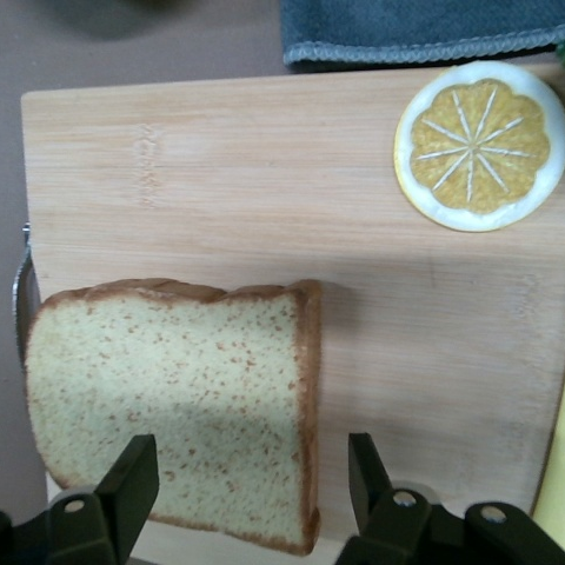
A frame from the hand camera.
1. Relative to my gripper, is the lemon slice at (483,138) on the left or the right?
right
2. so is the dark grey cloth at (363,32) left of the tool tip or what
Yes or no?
no
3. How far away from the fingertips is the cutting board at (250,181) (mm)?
approx. 106mm
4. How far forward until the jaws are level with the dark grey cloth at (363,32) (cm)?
approx. 3.0cm
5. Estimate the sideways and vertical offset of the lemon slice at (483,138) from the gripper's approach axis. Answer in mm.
right: 82mm and up: 111mm
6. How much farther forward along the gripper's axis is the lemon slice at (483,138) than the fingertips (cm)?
approx. 0.9cm
